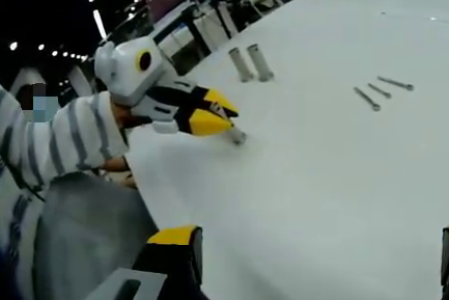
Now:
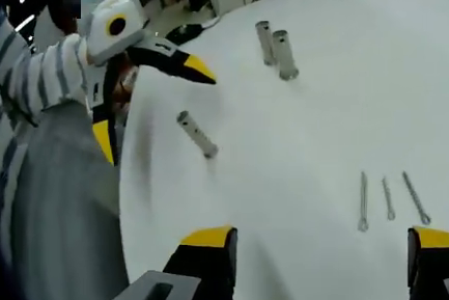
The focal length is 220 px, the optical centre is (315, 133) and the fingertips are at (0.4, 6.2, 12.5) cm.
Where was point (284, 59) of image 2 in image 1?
[261, 65]
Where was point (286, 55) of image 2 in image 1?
[262, 61]
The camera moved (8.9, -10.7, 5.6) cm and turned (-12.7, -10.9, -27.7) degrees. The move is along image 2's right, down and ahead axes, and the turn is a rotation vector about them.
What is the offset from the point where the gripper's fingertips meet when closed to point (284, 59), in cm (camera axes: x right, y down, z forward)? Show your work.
In image 1: (261, 65)
Lens distortion: small
Corrected for the turn = (261, 65) rotated by (12.7, 10.9, 27.7) degrees = (352, 0)
Shift in x = 352 - 284 = 68 px
Pixels from centre = 352 - 315 = 37 px
Depth = (focal length * move right - pixels from centre * move ahead) / shift = (220 * 8.9 - 37 * 5.6) / 68 = (1958 - 207.2) / 68 = 1750.8 / 68 = 25.7 cm
Right of the camera: about -3.7 cm
Down from the camera: about -9.0 cm
Offset = (right, down, depth) - fingertips = (-3.7, -9.0, 25.7) - (0.4, 6.2, 12.5) = (-4.1, -15.2, 13.2) cm
Between the fingers? no
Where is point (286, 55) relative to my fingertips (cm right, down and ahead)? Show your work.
In image 1: (262, 61)
Lens distortion: small
Corrected for the turn = (262, 61) rotated by (12.7, 10.9, 27.7) degrees = (355, -4)
Shift in x = 355 - 286 = 69 px
Pixels from centre = 355 - 315 = 40 px
Depth = (focal length * move right - pixels from centre * move ahead) / shift = (220 * 8.9 - 40 * 5.6) / 69 = (1958 - 224) / 69 = 1734 / 69 = 25.1 cm
Right of the camera: about -3.4 cm
Down from the camera: about -9.4 cm
Offset = (right, down, depth) - fingertips = (-3.4, -9.4, 25.1) - (0.4, 6.2, 12.5) = (-3.8, -15.6, 12.6) cm
Between the fingers? no
